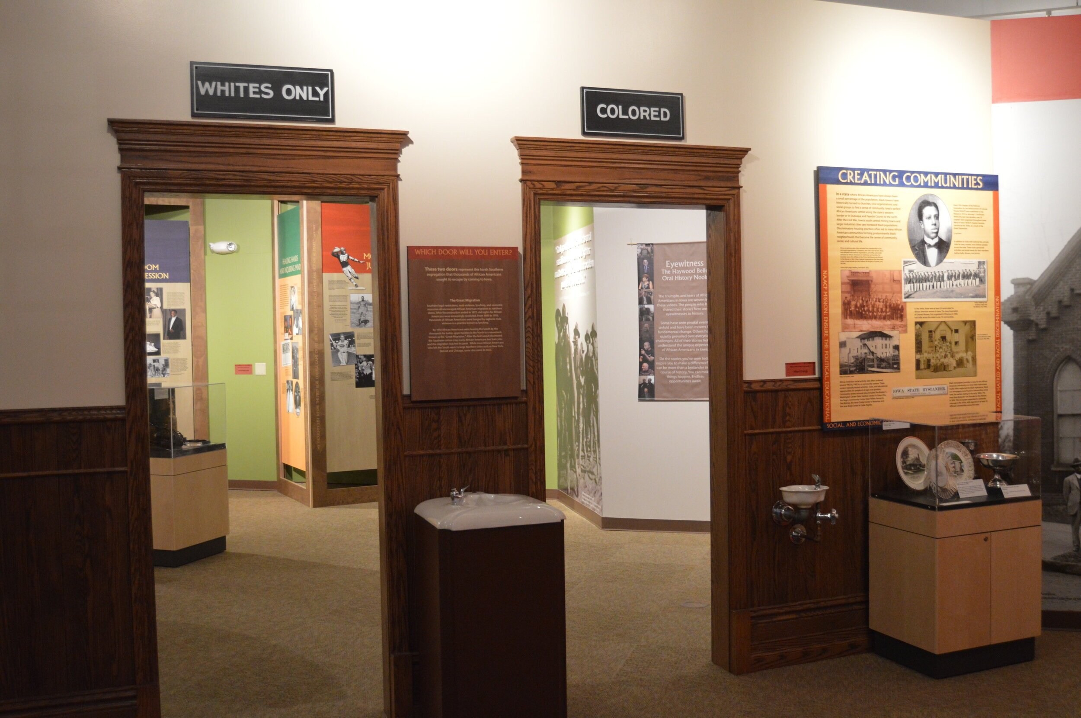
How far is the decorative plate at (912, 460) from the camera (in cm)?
438.3
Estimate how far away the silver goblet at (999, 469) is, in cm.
439.1
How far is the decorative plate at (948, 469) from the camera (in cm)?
424.2
